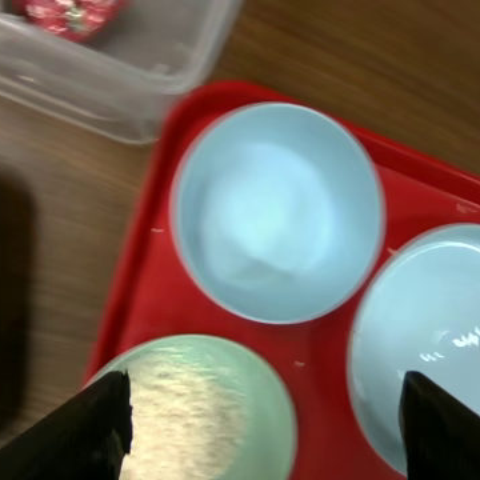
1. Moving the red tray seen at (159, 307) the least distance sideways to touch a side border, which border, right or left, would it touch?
Left.
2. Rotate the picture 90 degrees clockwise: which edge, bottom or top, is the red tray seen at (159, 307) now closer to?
Top.
